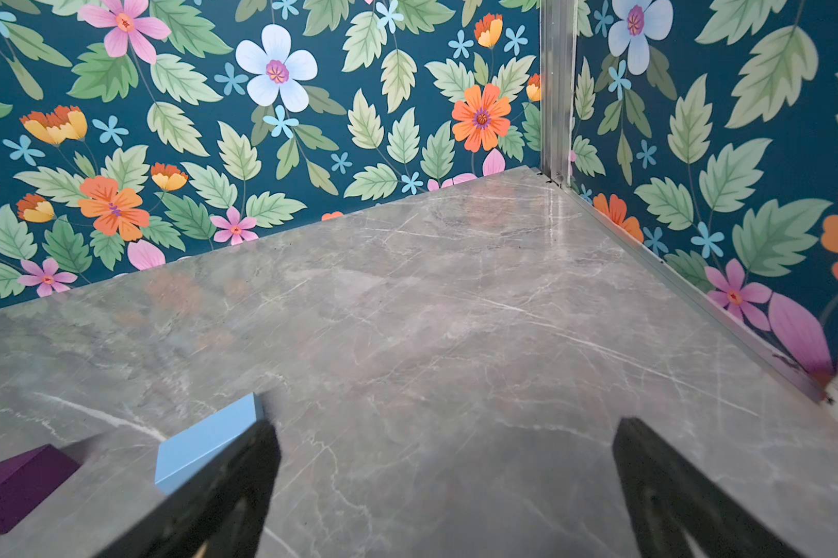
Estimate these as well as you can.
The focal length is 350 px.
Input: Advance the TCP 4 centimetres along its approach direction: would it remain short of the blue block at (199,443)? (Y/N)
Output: Y
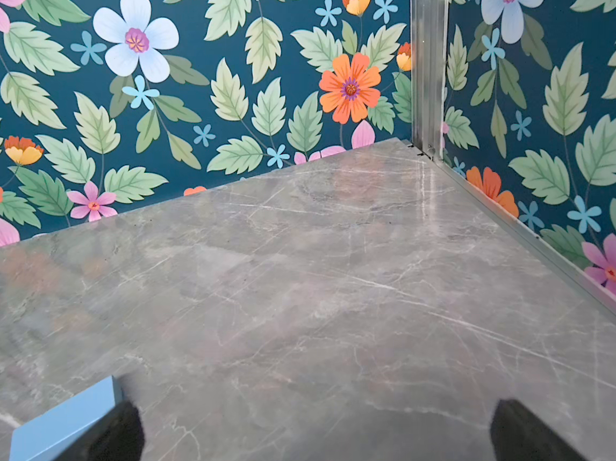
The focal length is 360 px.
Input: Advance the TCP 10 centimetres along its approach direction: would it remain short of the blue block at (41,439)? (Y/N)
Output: N
